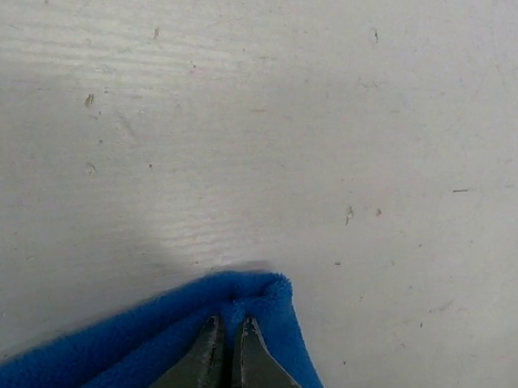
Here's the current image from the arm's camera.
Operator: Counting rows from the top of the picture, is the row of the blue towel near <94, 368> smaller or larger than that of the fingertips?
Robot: Larger
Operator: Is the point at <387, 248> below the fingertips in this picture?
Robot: No
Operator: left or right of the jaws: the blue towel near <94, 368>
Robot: Left
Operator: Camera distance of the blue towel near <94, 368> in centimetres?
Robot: About 13.5 centimetres
